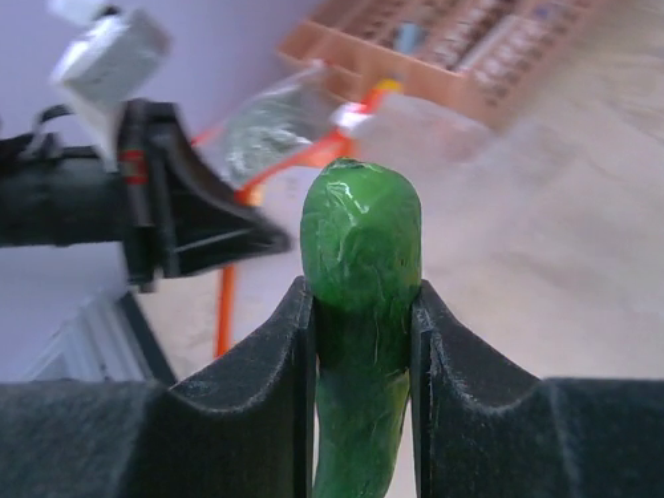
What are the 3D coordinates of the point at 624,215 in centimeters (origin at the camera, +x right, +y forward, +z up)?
(26.3, 44.8, 3.0)

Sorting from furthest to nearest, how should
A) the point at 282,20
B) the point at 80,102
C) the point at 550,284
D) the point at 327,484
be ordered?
the point at 282,20 → the point at 550,284 → the point at 80,102 → the point at 327,484

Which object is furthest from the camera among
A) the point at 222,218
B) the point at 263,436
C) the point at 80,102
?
the point at 222,218

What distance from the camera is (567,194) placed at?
0.49 meters

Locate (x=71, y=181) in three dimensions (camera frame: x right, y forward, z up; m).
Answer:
(-0.142, 0.292, 0.037)

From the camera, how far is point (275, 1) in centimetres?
72.1

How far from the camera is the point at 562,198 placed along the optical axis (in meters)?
0.49

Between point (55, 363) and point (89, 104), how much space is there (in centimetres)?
63.3

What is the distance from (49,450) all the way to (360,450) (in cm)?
11.9

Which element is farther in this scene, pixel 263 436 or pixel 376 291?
pixel 376 291

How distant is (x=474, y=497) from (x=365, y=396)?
7.2cm

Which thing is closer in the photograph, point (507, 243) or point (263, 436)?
point (263, 436)

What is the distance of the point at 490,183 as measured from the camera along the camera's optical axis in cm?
54.0

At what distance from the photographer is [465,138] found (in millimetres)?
566

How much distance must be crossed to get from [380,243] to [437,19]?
633mm

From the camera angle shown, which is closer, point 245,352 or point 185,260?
point 245,352

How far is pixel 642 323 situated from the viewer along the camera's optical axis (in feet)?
1.31

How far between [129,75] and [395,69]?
0.42 metres

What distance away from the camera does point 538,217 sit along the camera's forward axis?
0.49 metres

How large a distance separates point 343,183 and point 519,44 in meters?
0.51

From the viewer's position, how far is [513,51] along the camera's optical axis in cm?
53.8

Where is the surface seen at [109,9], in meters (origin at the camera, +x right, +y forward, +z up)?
(-0.106, 0.251, 0.114)

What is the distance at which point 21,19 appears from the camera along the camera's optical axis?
1.910 feet
